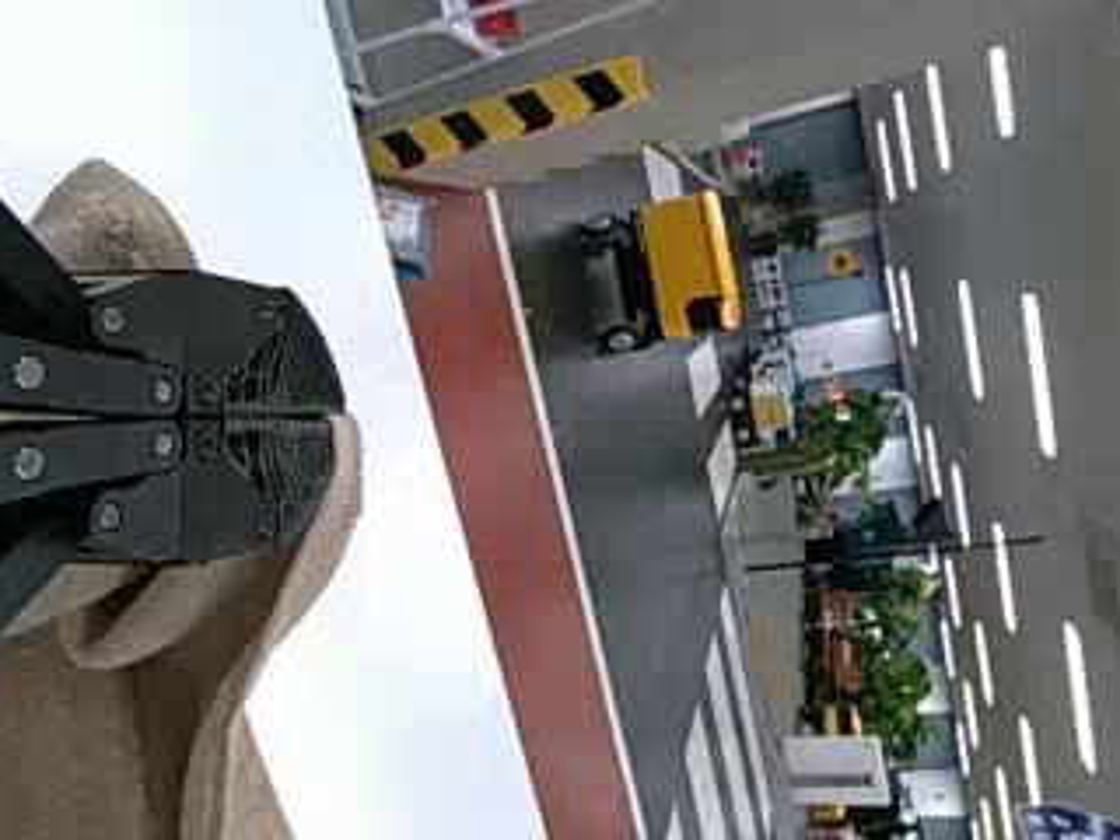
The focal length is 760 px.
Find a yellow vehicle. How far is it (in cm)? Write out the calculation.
Position in the image: (670, 239)
Opposite edges: (647, 208), (675, 338)
Apparent size = √((675 - 647)² + (338 - 208)²) = 133 px
Real size ≈ 69.3 cm
Depth = focal length × real size / apparent size = 760 × 69.3 / 133 = 396.0 cm
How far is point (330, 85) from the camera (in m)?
0.533
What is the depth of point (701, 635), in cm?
533.8
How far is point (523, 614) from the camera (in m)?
2.613
